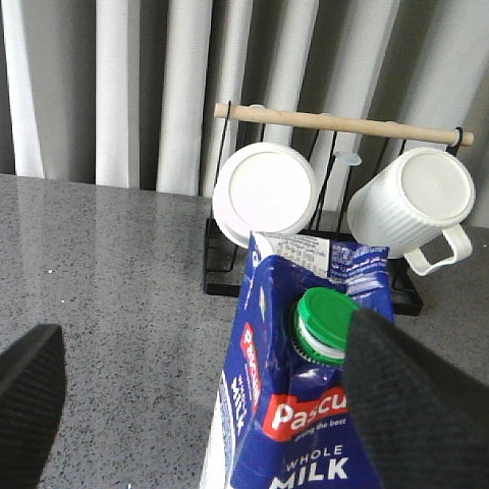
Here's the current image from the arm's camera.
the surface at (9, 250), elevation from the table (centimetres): 0.0
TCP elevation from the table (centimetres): 23.3
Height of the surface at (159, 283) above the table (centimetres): 0.0
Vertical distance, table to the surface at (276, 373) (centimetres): 17.9
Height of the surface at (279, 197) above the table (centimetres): 13.3
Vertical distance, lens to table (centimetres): 32.1
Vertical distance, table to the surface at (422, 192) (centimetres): 14.4
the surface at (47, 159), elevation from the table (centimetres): 3.1
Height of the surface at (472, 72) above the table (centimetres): 20.5
